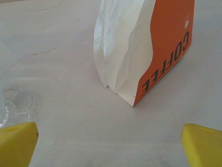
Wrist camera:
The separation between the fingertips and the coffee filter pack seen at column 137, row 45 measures 7.8 cm.
